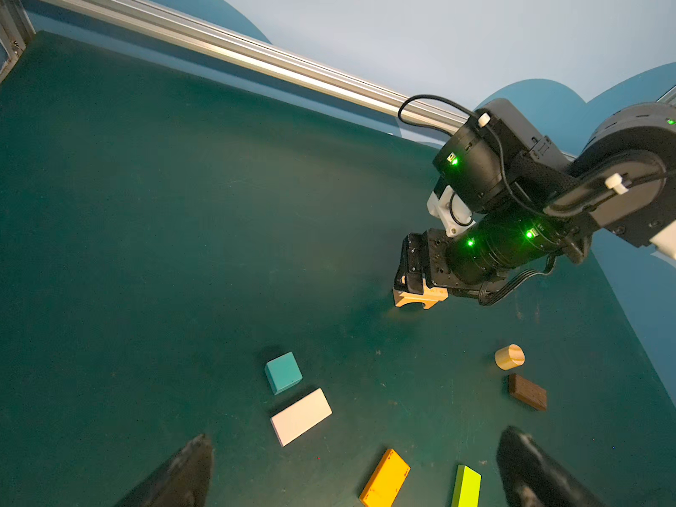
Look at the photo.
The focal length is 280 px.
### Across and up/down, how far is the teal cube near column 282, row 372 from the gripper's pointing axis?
7.3 centimetres to the left, 12.8 centimetres down

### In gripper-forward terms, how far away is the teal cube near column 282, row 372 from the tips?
16.7 centimetres

